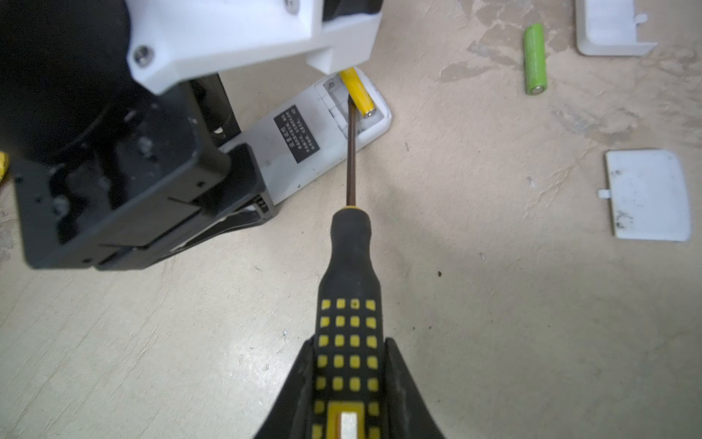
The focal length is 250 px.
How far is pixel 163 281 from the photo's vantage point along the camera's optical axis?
17.6cm

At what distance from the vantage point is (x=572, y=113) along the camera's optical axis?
0.157 metres

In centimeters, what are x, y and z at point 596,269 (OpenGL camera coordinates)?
(14.0, -2.8, -13.8)

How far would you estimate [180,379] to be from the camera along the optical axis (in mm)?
161

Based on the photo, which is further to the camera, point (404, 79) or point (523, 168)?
point (404, 79)

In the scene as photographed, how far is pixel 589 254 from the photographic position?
0.460ft

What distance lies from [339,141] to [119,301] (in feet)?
0.624

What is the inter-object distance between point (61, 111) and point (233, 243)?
12.0 cm

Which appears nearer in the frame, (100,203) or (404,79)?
(100,203)

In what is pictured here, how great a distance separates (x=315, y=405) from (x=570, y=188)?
0.176 m

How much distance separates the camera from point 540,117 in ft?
0.522

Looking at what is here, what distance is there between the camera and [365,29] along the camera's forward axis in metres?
0.091

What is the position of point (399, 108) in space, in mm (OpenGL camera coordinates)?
(37, 71, -174)

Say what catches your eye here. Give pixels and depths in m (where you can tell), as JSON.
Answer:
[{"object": "screwdriver", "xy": [351, 266]}, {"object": "tabletop", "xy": [494, 304], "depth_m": 0.142}, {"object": "green battery", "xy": [535, 57], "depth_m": 0.158}]

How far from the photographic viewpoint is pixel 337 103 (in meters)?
0.162

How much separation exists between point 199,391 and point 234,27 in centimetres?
18.8

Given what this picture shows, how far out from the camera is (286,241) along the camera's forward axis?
16.7 centimetres

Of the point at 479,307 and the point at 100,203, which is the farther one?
the point at 479,307
